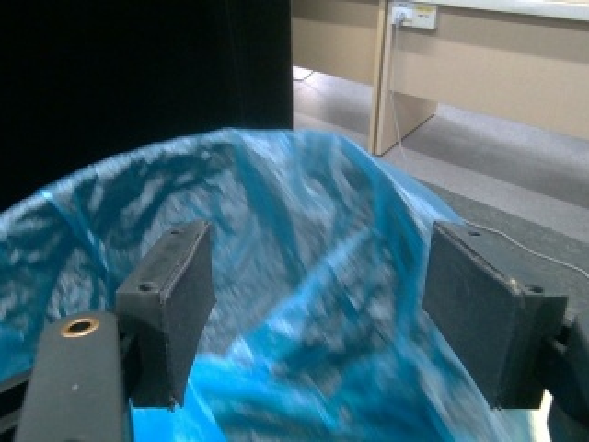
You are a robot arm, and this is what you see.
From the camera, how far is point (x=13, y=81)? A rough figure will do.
1.1 metres

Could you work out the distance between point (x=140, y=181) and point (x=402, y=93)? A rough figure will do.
1.6 metres

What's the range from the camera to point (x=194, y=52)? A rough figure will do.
1.5 metres

